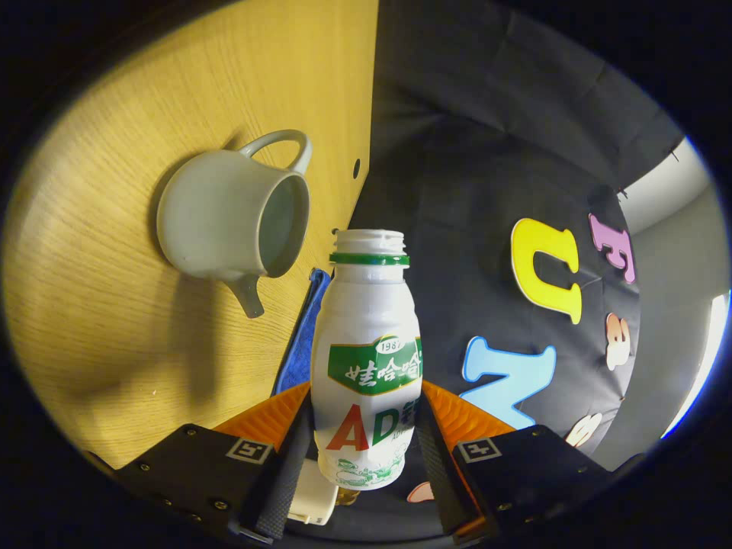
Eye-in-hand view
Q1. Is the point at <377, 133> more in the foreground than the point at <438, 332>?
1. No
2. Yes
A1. 1

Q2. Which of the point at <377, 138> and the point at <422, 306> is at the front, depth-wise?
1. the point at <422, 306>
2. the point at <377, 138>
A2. 1

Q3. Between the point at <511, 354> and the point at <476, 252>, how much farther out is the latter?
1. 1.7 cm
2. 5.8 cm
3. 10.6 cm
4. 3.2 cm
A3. 3

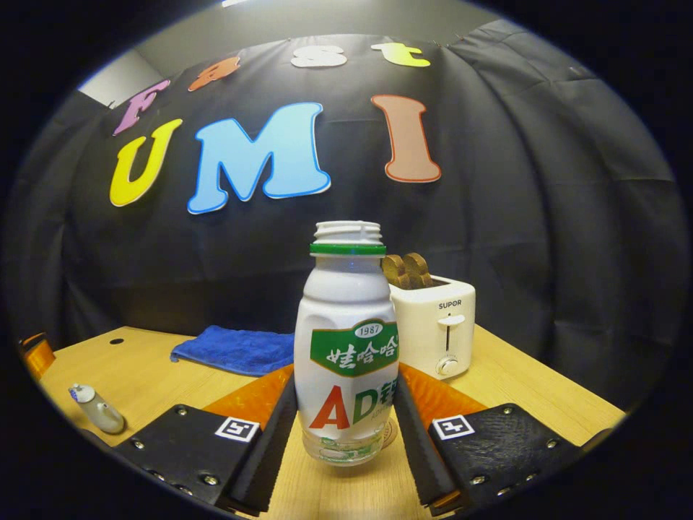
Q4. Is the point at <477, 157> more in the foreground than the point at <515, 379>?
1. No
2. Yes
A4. 1

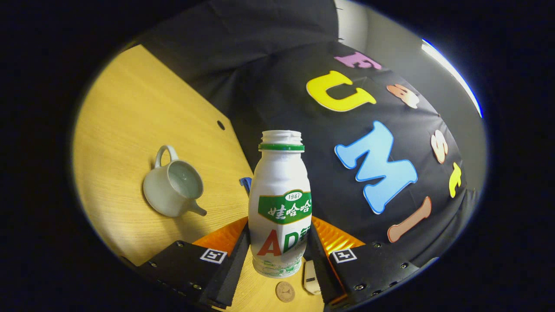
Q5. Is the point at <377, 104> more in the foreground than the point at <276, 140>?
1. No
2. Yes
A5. 1

